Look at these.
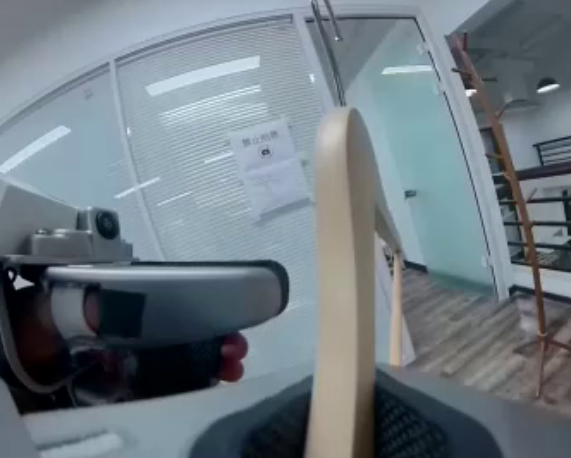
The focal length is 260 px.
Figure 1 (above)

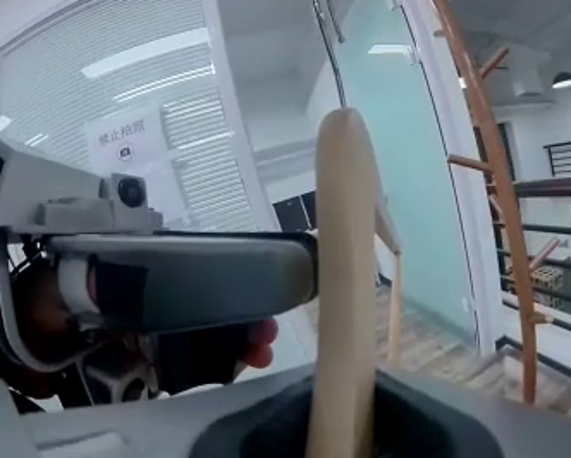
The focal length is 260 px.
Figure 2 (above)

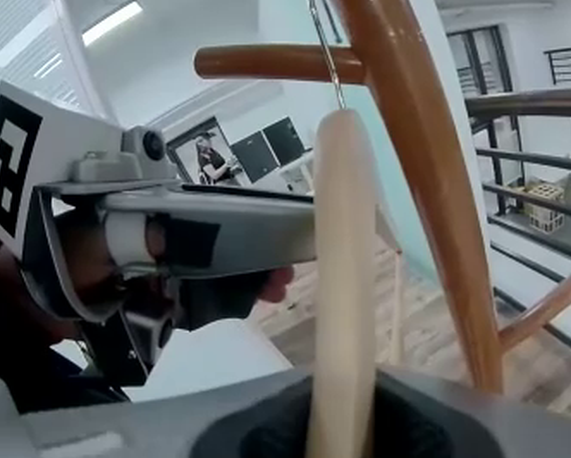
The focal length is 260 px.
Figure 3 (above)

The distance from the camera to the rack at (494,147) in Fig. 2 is 0.4m.
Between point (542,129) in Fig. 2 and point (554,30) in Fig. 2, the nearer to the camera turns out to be point (554,30) in Fig. 2.
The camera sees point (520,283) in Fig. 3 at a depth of 0.9m.
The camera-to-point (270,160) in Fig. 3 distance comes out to 2.9m.
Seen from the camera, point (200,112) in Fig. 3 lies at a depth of 3.0m.
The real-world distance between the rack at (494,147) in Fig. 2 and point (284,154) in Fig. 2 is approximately 3.4m.
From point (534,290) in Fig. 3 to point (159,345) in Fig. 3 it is 1.5m.
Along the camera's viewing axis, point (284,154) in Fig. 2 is 3.6m out.
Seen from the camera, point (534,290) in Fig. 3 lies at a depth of 0.9m.
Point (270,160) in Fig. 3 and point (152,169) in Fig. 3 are 2.9m apart.
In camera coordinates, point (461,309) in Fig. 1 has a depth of 1.8m.
